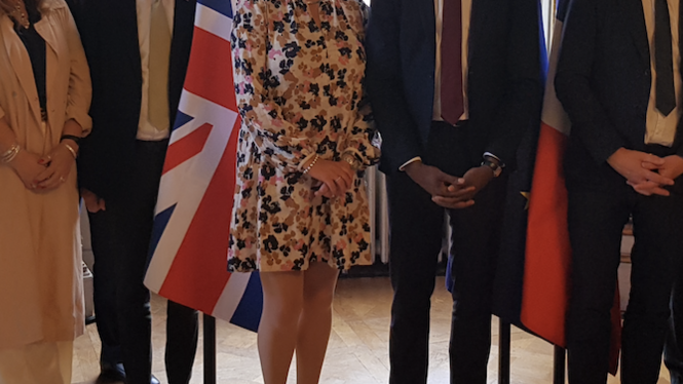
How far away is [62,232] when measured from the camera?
3304 mm

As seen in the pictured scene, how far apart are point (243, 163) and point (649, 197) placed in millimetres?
1104

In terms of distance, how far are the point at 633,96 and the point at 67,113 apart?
1602 mm

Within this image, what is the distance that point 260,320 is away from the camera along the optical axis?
10.9 feet

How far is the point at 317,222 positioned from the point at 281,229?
0.10m

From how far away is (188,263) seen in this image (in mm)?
3290

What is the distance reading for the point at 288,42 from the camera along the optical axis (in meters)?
2.94

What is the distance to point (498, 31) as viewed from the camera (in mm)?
3014

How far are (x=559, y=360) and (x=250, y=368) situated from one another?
3.84ft

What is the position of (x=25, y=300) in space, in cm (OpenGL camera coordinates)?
(-90, -31, -325)

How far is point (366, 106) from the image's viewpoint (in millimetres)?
3077

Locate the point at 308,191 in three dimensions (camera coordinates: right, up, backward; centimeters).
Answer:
(-9, 0, -301)

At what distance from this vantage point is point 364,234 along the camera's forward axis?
121 inches

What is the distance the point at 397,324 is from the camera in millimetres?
3160

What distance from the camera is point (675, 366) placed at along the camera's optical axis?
361 cm

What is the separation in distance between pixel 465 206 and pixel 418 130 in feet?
0.78

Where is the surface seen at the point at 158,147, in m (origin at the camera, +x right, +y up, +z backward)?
(-0.54, 0.13, -3.37)

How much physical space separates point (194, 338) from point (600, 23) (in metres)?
1.61
